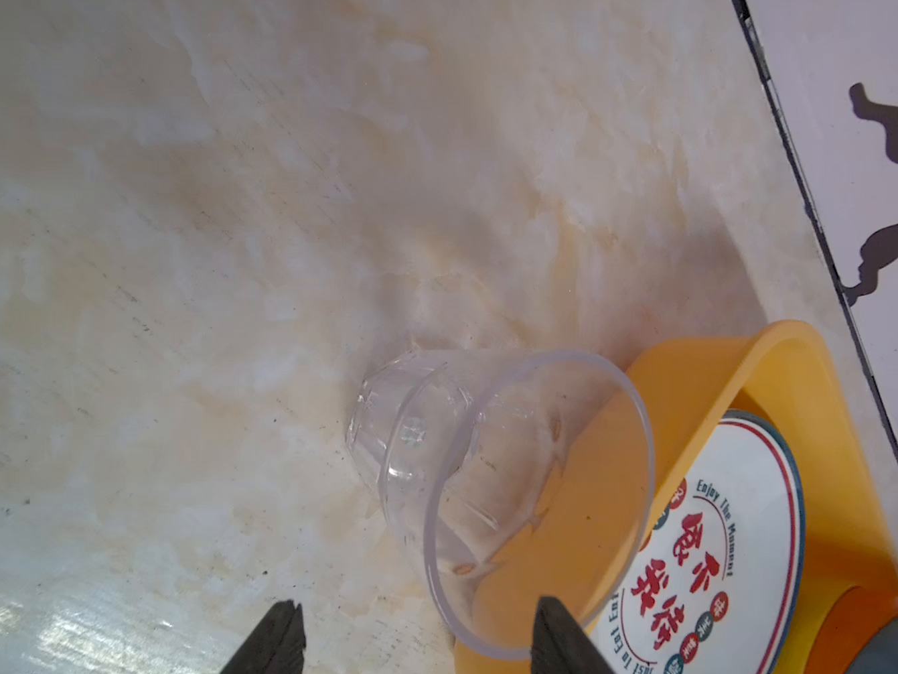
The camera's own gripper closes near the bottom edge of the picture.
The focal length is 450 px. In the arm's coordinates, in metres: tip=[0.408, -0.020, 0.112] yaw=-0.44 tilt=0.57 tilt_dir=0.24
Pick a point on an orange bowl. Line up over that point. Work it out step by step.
Orange bowl: at (834, 643)
Where the gripper would land: (294, 480)
Offset right in the image ≈ 0.308 m
Offset up in the image ≈ -0.126 m
Image right, in the arm's axes = (cos(yaw), sin(yaw)) = (cos(-0.44), sin(-0.44)) = (0.905, -0.426)
Image up, in the arm's axes = (-sin(yaw), cos(yaw)) = (0.426, 0.905)
Move = offset right × image right + offset up × image up = 0.308 × (0.905, -0.426) + (-0.126) × (0.426, 0.905) = (0.225, -0.245) m
Goal = tip + move = (0.408, -0.020) + (0.225, -0.245) = (0.633, -0.265) m
Distance to move = √(0.225² + (-0.245)²) = 0.333 m
Lined up before the move (within 0.02 m)? 0.333 ≥ 0.02, so no
